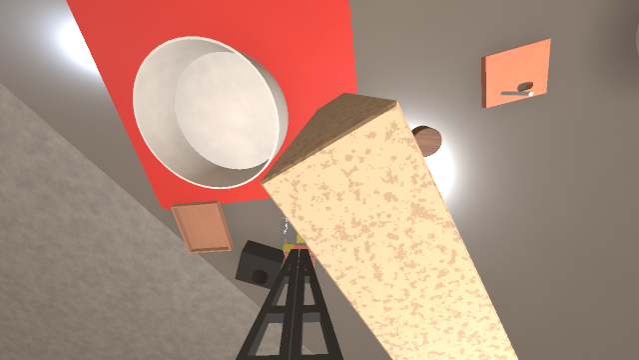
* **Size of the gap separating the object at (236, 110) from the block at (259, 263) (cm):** 12.2
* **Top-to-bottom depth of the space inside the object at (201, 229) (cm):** 0.8
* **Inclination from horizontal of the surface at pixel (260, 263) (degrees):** 1
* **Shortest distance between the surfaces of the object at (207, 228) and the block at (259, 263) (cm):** 2.0
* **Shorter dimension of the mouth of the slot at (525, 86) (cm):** 0.9
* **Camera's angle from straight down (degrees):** 22
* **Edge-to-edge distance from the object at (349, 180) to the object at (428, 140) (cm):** 3.9
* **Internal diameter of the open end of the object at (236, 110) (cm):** 15.2
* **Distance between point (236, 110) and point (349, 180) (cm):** 27.8
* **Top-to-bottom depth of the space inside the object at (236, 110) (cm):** 6.1
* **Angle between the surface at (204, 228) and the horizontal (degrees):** 0
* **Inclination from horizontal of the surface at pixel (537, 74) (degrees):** 0
